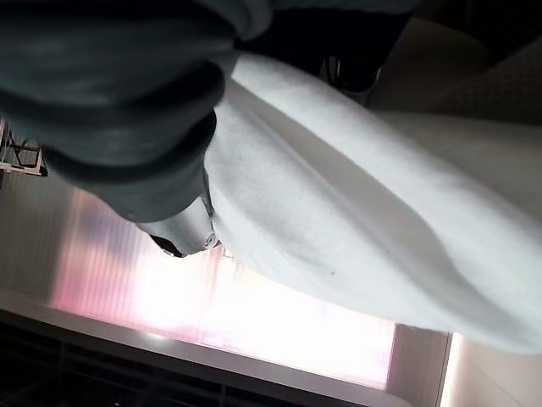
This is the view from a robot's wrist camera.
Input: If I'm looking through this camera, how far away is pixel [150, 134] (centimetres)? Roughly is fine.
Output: 7 centimetres
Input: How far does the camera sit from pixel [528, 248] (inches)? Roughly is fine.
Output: 3 inches
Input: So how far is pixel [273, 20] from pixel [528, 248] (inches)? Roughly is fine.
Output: 5 inches
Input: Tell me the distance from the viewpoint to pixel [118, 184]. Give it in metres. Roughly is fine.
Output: 0.08 metres
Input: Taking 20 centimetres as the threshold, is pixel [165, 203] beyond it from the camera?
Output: no
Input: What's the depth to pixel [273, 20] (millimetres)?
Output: 119 millimetres
